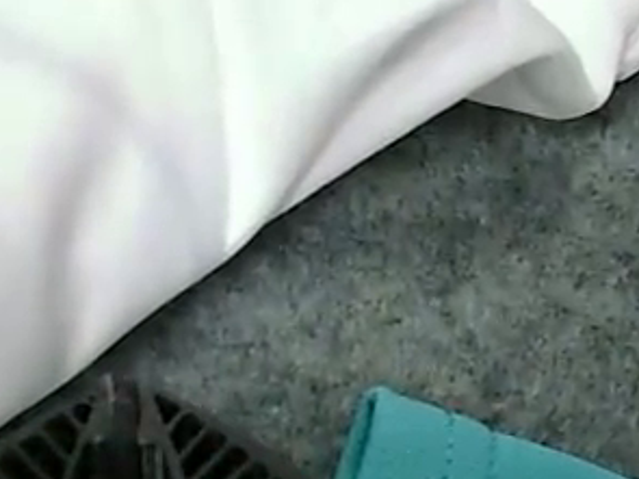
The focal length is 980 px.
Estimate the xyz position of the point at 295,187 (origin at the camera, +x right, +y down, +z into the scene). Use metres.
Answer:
(-0.003, -0.008, 0.146)

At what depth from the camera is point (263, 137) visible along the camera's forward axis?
0.139 meters

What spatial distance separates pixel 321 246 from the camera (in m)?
0.164

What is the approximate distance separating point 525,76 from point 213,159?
4.8 cm

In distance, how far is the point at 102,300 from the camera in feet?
0.434

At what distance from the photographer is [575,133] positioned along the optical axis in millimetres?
177

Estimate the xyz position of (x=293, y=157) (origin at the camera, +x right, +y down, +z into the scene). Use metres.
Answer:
(-0.004, -0.012, 0.140)

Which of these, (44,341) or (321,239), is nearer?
(44,341)

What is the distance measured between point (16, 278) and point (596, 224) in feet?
0.328

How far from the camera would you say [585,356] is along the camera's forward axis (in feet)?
0.556

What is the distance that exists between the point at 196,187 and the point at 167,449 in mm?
40

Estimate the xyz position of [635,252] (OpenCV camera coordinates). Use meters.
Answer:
(0.052, 0.002, 0.175)

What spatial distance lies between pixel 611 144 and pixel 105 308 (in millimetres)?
94

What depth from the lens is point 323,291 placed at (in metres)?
0.163

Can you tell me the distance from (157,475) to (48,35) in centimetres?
5.7

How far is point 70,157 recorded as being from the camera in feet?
0.403

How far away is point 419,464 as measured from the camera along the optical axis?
14.9 centimetres

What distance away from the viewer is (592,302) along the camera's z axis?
0.563 ft

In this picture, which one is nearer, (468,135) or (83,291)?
(83,291)
